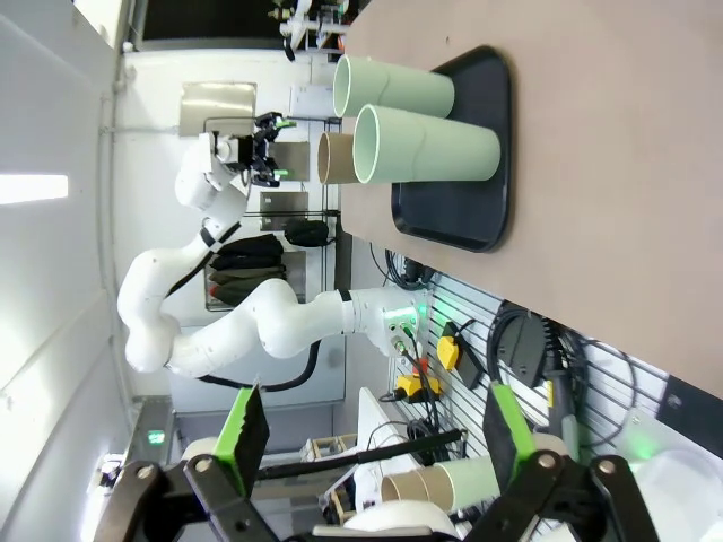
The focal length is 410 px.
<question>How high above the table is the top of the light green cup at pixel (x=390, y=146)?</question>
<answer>0.161 m.</answer>
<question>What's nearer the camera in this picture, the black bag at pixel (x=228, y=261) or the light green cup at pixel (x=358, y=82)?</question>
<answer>The light green cup.</answer>
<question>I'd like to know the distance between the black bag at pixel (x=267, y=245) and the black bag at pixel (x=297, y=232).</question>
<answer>0.346 m.</answer>
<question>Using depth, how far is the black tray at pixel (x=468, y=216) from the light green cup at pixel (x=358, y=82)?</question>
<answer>0.226 m.</answer>
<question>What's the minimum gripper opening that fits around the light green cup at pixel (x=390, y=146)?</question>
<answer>0.071 m.</answer>
